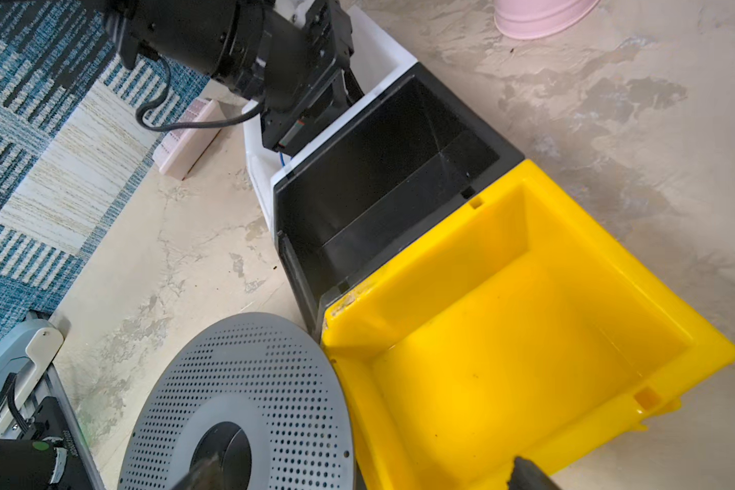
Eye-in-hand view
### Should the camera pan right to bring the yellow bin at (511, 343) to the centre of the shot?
Yes.

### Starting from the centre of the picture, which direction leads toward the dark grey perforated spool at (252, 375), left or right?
Left.

